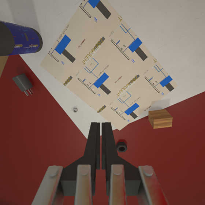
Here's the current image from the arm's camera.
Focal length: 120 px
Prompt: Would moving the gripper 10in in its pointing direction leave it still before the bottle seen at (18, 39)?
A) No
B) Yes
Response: A

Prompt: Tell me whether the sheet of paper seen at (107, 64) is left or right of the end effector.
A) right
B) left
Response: A

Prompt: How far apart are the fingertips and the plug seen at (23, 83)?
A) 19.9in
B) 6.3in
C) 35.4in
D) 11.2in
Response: D

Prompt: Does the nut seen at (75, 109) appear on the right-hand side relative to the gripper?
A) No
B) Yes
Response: A

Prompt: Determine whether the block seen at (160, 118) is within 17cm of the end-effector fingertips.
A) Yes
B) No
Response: B

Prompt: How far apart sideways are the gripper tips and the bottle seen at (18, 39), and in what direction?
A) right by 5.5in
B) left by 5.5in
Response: B

